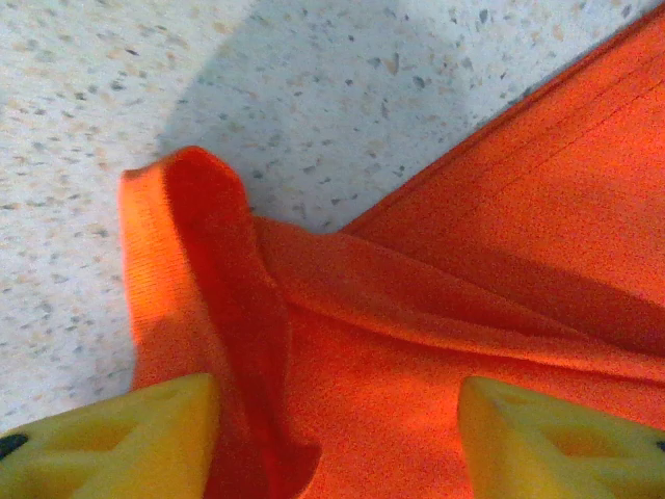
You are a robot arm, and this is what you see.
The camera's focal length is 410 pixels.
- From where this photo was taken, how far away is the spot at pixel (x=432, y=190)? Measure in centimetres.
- 12.1 centimetres
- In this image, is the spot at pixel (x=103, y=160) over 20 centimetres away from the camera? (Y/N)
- N
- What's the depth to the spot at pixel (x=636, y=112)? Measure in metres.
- 0.114 metres
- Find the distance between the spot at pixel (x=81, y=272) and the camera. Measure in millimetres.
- 132 millimetres
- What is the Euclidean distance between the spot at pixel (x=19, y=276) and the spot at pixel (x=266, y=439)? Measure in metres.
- 0.102 metres
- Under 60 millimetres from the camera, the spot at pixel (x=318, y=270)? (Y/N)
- N
